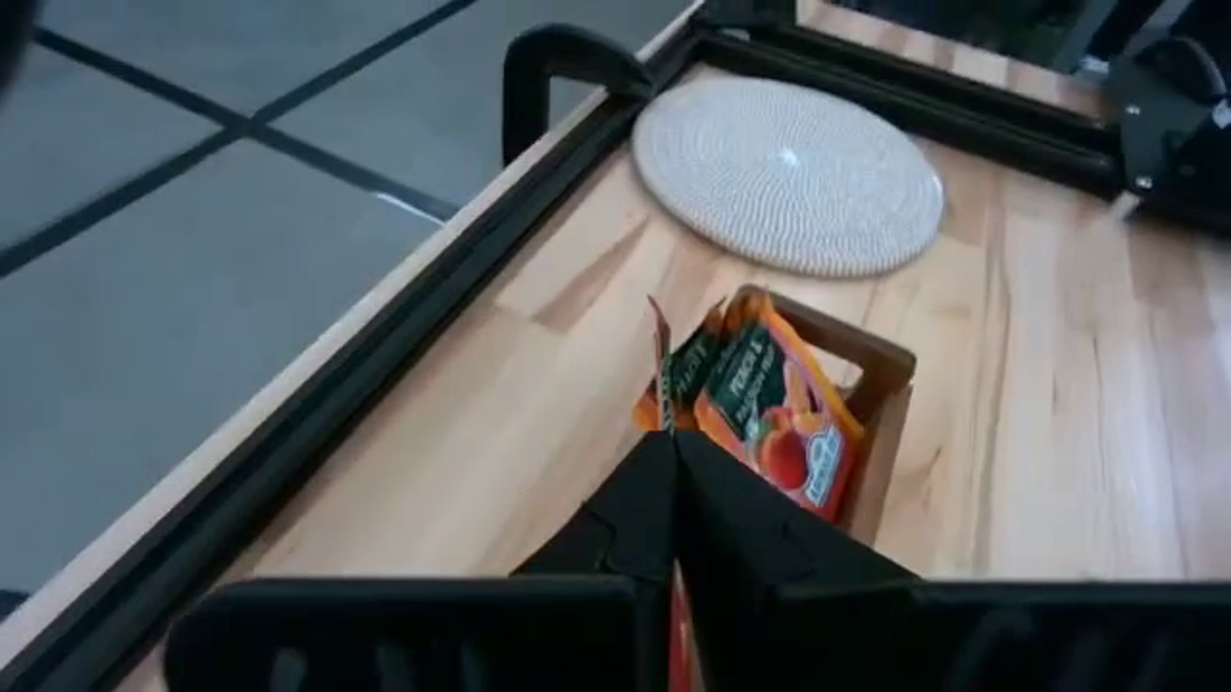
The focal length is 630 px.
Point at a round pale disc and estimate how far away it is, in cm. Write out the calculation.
Pixel: (779, 170)
Opposite edges: (634, 138), (940, 215)
Size in the image = sqrt((940 - 634)^2 + (215 - 138)^2) = 316 px
True size: about 19.2 cm
Depth = focal length * true size / size in the image = 630 * 19.2 / 316 = 38.3 cm
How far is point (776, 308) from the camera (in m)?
0.228
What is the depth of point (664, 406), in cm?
18.5
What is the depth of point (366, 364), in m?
0.257
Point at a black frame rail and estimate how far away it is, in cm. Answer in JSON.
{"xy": [985, 122], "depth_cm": 43.8}
